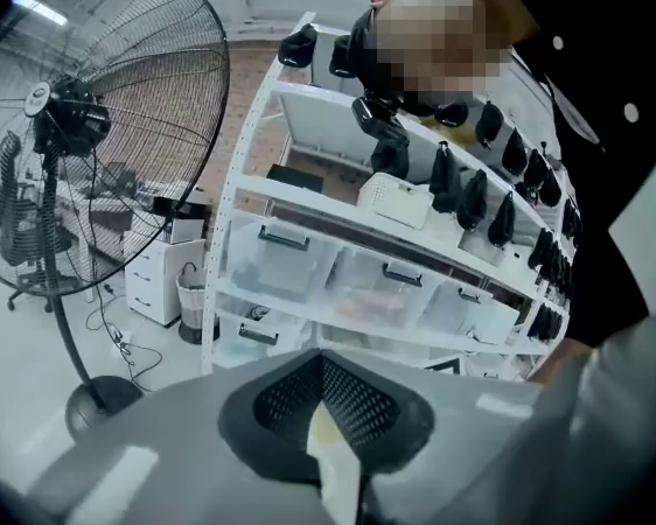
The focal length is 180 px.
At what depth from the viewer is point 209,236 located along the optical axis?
1.203m

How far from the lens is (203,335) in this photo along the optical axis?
69.5 cm

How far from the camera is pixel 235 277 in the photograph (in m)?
0.622

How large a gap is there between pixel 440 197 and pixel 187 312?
138.7cm

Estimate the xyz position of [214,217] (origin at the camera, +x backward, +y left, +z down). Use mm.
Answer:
(-1178, 871, -348)

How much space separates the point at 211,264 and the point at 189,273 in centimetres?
63.2

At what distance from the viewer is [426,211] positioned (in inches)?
24.22

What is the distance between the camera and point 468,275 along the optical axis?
136.1 cm

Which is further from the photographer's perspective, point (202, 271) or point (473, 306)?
point (202, 271)

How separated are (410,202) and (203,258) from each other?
142.9 cm

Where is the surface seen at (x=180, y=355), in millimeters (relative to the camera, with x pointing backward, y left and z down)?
(-788, 883, 567)

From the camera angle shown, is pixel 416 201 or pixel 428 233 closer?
pixel 416 201

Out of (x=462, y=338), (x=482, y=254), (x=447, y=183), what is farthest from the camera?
(x=462, y=338)

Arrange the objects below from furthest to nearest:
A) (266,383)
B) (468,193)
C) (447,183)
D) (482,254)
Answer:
(482,254)
(468,193)
(447,183)
(266,383)

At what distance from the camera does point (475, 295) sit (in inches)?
29.07

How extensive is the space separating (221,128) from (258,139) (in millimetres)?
347

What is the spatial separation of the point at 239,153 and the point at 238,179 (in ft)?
0.328

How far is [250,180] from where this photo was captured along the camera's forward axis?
56.7 cm

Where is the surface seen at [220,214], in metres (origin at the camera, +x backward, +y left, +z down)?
(-0.586, 0.408, -0.185)

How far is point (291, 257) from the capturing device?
603 millimetres

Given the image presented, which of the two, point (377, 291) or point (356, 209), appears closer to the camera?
point (356, 209)

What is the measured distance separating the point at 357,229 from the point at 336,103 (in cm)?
75.1

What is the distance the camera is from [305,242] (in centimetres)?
57.7
